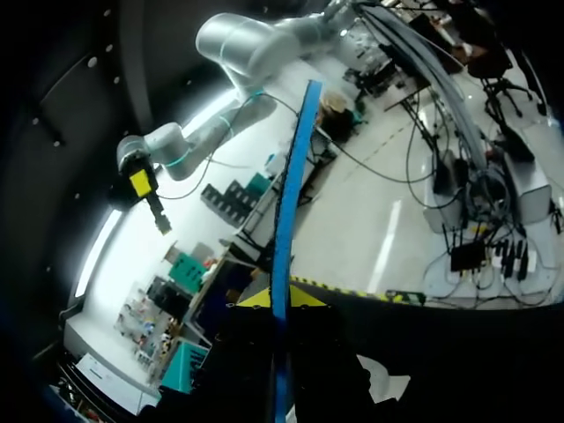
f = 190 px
Along the camera's viewing axis, the point at (335, 81) is 4.05 metres out.
The point at (399, 202) lies at roughly 1.41 metres from the camera.
The real-world distance between the point at (344, 161) and the point at (399, 202) is approximately 1.89 metres.
Of the point at (410, 245) and the point at (328, 253), the one sitting further away is the point at (328, 253).
Of the point at (344, 161) and the point at (401, 237), the one in front from the camera's view is the point at (401, 237).
In camera coordinates, the point at (281, 144) has a depth of 3.26 metres.
